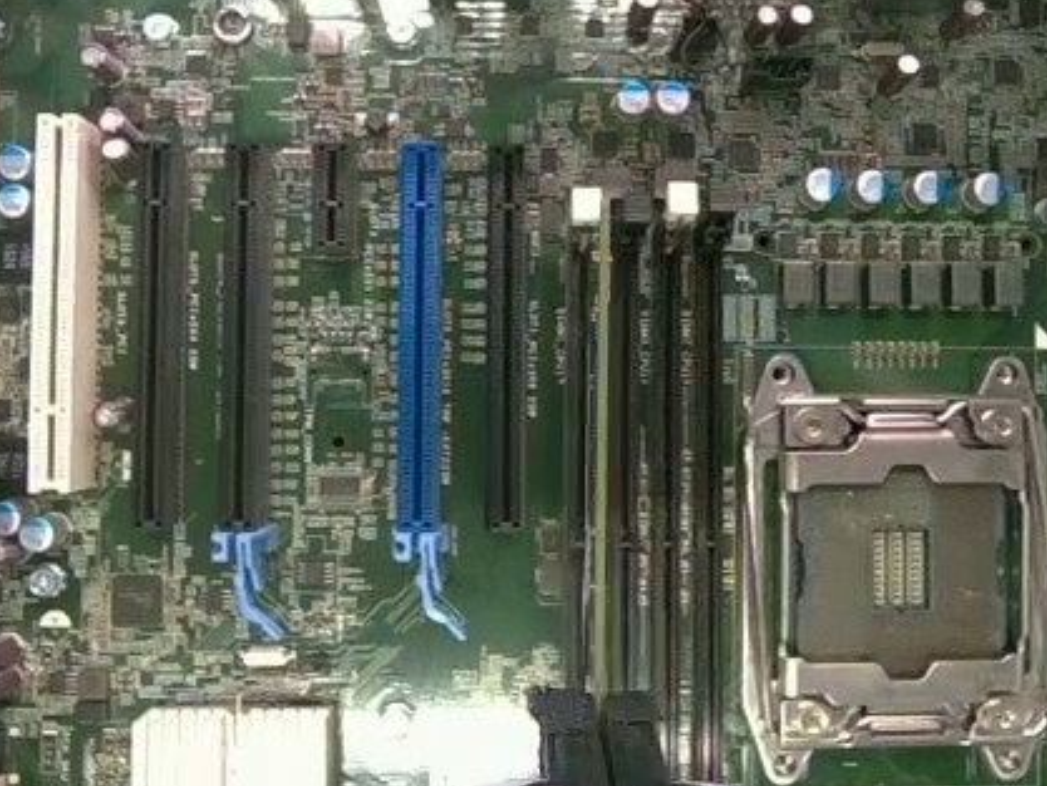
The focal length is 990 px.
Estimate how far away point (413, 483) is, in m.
0.23
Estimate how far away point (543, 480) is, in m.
0.24
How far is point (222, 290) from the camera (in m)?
0.24
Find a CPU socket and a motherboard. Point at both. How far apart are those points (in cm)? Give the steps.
CPU socket: at (905, 613), depth ≈ 23.8 cm
Motherboard: at (726, 350), depth ≈ 24.1 cm
Offset across the image ≈ 7.7 cm
Depth offset = 24.1 − 23.8 = 0.3 cm
Straight-line distance = √(offset across the image² + depth offset²) = √(7.7² + 0.3²) = 7.7 cm
